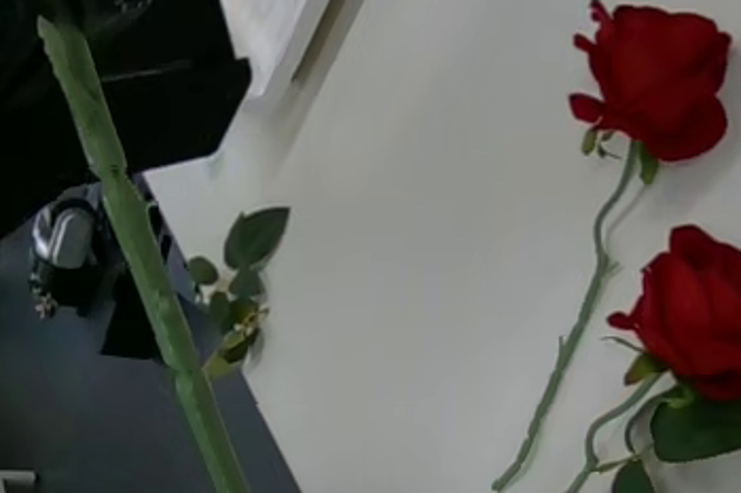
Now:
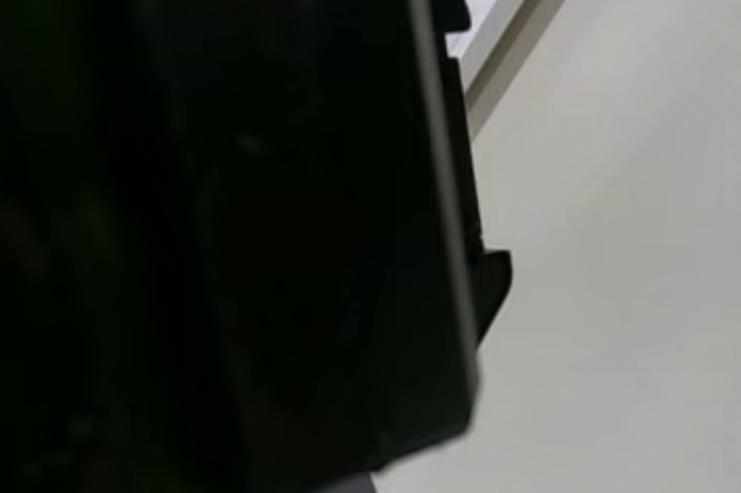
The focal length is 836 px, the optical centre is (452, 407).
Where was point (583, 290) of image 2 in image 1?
[419, 207]
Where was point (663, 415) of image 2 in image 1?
[489, 300]
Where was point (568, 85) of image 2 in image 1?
[394, 32]
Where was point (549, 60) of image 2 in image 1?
[376, 11]
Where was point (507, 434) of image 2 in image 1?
[368, 341]
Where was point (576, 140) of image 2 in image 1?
[404, 79]
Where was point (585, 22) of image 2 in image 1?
out of view
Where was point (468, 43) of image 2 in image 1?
[305, 0]
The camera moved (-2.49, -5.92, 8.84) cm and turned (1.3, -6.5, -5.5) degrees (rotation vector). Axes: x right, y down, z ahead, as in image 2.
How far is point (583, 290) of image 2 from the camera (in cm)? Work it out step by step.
In image 1: (419, 207)
Lens distortion: small
With the camera's turn undone = (419, 207) rotated by (-1.3, 6.5, 5.5) degrees = (532, 229)
Parallax in y = 229 - 290 = -61 px
Pixels from centre = 229 - 407 = -178 px
Depth = (focal length * move down - pixels from centre * move ahead) / parallax = (836 * (-5.92) - (-178) * 8.84) / (-61) = (-4949.12 - (-1573.52)) / (-61) = -3375.6 / (-61) = 55.3 cm
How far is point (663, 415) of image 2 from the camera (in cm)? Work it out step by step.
In image 1: (489, 300)
Lens distortion: small
With the camera's turn undone = (489, 300) rotated by (-1.3, 6.5, 5.5) degrees = (594, 327)
Parallax in y = 327 - 415 = -88 px
Pixels from centre = 327 - 407 = -80 px
Depth = (focal length * move down - pixels from centre * move ahead) / parallax = (836 * (-5.92) - (-80) * 8.84) / (-88) = (-4949.12 - (-707.2)) / (-88) = -4241.92 / (-88) = 48.2 cm
